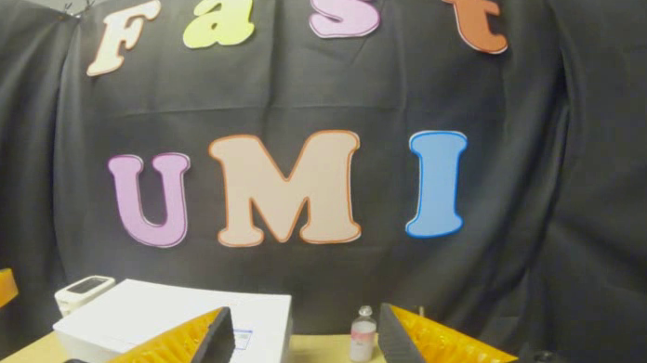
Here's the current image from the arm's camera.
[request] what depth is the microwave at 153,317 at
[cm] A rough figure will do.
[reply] 44 cm
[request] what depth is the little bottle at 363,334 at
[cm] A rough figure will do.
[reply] 61 cm
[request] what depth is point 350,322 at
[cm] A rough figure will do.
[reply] 75 cm
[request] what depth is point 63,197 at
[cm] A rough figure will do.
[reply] 72 cm
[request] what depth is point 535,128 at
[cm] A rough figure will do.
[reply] 67 cm
